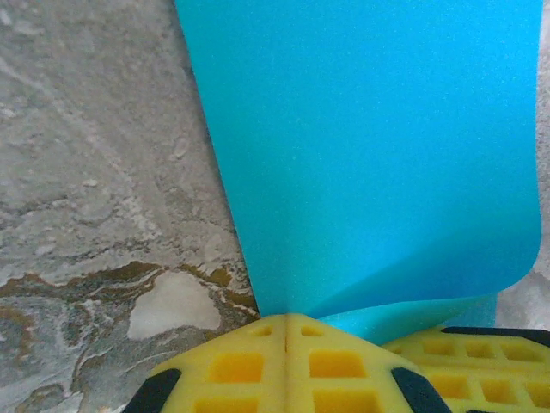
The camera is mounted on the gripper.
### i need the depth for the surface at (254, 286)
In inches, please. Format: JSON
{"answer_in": 3}

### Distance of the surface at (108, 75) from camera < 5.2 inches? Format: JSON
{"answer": true}

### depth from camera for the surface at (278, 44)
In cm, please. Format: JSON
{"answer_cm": 7}

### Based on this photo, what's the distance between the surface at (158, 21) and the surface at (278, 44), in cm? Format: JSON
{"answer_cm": 2}

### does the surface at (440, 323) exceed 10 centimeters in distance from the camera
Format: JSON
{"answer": true}

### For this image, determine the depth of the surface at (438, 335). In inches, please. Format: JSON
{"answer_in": 5}

